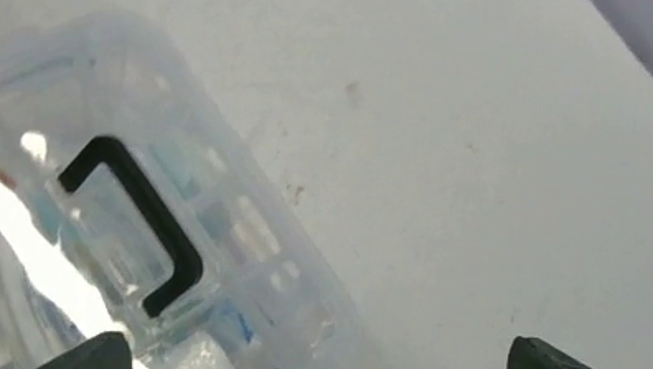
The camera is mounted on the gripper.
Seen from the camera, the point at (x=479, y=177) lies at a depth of 56 cm.
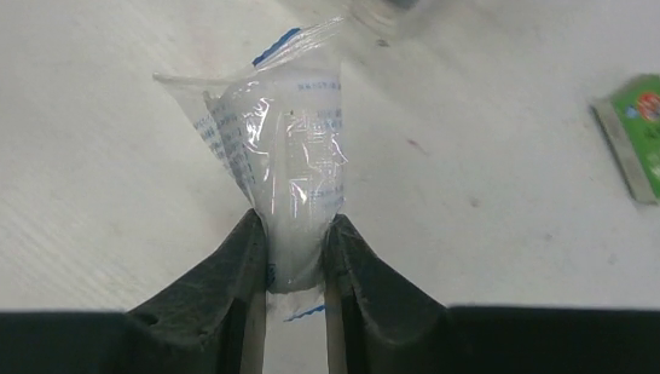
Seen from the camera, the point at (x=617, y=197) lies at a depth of 29 cm.
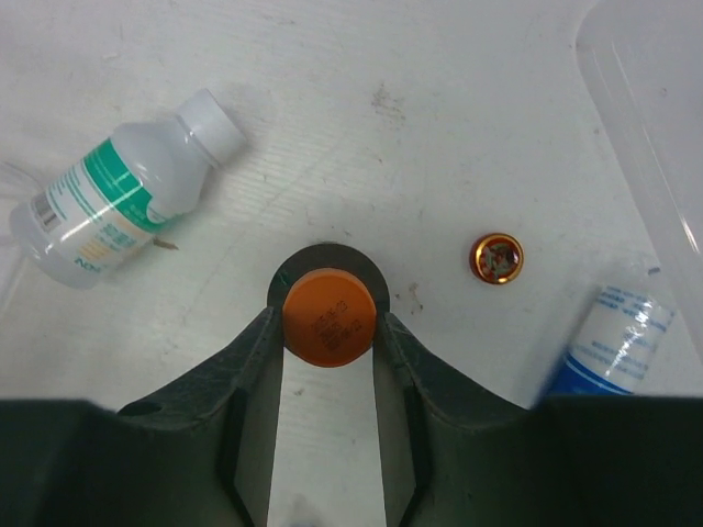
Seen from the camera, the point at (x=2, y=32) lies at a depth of 22 cm.
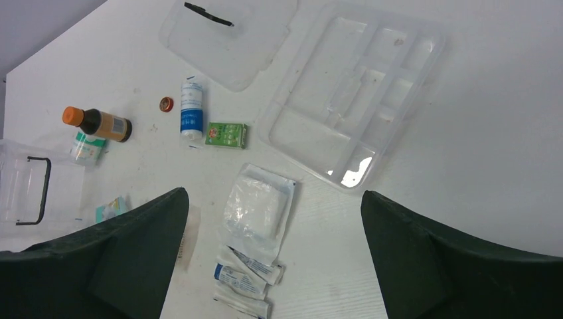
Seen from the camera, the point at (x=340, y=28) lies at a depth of 38 cm.
